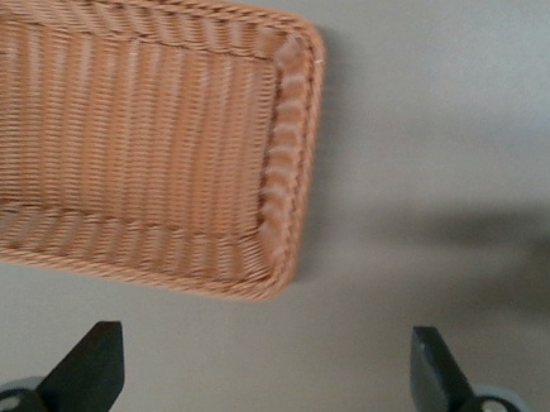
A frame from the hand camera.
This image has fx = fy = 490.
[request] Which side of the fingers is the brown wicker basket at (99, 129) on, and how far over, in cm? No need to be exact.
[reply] left 18
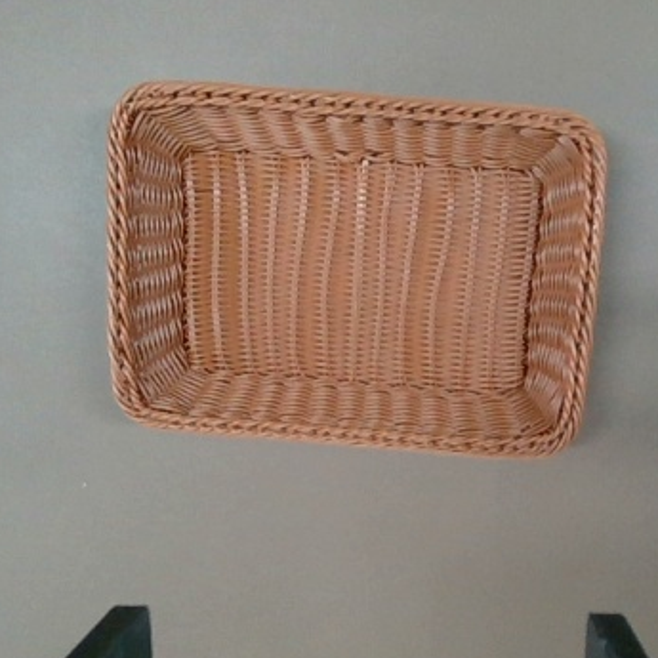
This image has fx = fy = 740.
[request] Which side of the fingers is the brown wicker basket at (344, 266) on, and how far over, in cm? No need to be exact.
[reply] left 5
